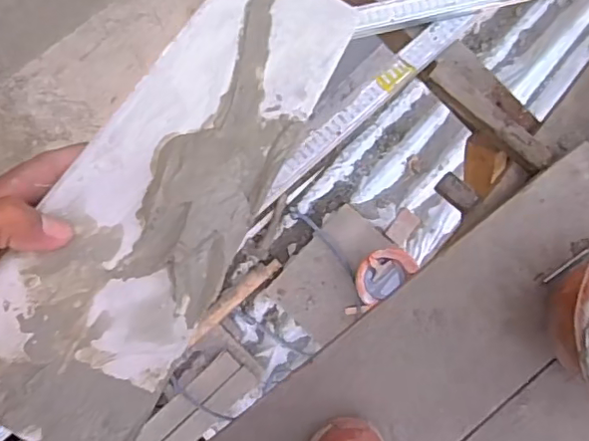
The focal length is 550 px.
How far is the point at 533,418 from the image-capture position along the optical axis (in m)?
0.66

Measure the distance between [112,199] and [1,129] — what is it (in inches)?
19.48

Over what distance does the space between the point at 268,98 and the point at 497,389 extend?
1.627 ft

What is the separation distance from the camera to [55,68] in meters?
0.68

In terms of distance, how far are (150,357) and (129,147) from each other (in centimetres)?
11.6

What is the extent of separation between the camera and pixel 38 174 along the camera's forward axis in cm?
31.2

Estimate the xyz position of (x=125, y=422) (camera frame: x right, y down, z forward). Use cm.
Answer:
(-8.4, 10.0, 27.7)

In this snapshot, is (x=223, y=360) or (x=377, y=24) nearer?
(x=377, y=24)

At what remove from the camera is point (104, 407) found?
0.914ft

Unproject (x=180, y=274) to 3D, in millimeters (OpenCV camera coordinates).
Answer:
(-60, 29, 295)

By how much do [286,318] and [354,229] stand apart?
0.50 metres

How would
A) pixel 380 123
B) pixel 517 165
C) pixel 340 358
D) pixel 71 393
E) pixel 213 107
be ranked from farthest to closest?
pixel 380 123 → pixel 517 165 → pixel 340 358 → pixel 213 107 → pixel 71 393

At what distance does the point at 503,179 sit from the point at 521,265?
0.13 meters

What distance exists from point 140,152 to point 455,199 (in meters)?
0.54

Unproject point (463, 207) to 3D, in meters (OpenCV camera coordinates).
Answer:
(0.234, -0.018, 0.758)

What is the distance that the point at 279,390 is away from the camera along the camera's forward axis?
626 mm

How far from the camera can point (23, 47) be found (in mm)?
604

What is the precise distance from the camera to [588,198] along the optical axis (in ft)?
2.24

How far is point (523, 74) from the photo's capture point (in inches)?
96.53

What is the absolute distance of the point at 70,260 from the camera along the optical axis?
295mm

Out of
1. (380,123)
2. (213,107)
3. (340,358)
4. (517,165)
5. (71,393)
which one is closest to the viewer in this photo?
(71,393)

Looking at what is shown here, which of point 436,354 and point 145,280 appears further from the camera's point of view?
point 436,354

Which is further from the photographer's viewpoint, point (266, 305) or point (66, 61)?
point (266, 305)
